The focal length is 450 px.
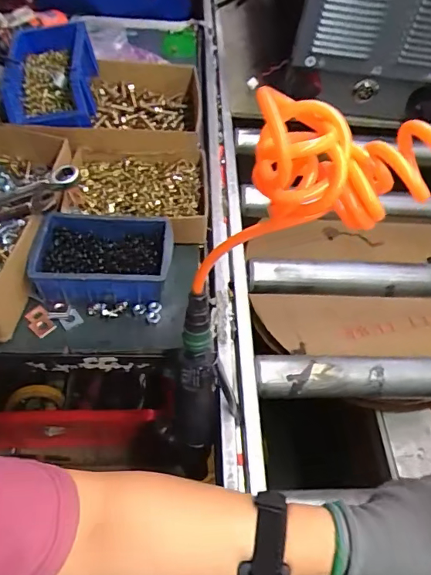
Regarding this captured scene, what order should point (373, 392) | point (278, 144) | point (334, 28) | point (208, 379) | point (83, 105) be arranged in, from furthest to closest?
point (334, 28) → point (83, 105) → point (373, 392) → point (208, 379) → point (278, 144)

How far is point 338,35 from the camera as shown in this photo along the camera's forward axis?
654 millimetres

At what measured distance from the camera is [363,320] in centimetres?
75.3

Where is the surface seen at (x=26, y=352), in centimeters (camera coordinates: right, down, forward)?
(-18.8, 6.5, 44.9)

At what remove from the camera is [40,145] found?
0.553 meters

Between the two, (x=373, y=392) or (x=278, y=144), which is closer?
(x=278, y=144)

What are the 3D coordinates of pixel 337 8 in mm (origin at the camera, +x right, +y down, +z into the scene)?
(167, -383, 619)

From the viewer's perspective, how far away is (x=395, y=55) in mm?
683

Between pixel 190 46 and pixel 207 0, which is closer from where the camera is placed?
pixel 190 46

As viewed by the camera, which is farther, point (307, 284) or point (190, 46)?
point (190, 46)

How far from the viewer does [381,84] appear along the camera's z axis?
73.8 centimetres

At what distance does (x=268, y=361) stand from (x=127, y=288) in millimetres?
180

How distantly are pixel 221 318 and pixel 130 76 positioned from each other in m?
0.393

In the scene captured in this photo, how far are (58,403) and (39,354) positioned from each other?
1.099ft

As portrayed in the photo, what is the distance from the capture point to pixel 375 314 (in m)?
0.744

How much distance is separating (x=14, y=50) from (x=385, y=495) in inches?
26.87

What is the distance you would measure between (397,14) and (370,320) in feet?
1.479

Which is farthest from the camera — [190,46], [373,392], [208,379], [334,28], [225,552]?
[190,46]

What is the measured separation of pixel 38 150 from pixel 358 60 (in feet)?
1.620

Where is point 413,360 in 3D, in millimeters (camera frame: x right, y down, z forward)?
(231, 85, 526)

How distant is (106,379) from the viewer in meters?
0.780

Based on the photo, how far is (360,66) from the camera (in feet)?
2.310

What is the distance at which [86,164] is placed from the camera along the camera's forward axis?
59.0cm
